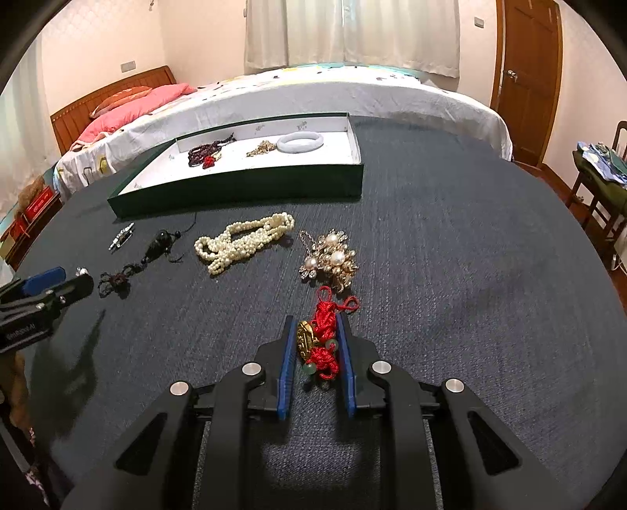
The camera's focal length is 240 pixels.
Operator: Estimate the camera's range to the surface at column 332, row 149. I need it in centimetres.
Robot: 30.2 cm.
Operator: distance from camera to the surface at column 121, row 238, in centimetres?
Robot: 20.6 cm.
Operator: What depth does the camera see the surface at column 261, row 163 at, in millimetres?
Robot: 286 mm.
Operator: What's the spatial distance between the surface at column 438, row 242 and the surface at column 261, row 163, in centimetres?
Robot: 23.1 cm.
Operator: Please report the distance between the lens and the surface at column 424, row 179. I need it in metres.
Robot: 0.248 m.
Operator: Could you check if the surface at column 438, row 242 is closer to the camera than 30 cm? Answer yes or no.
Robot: Yes.
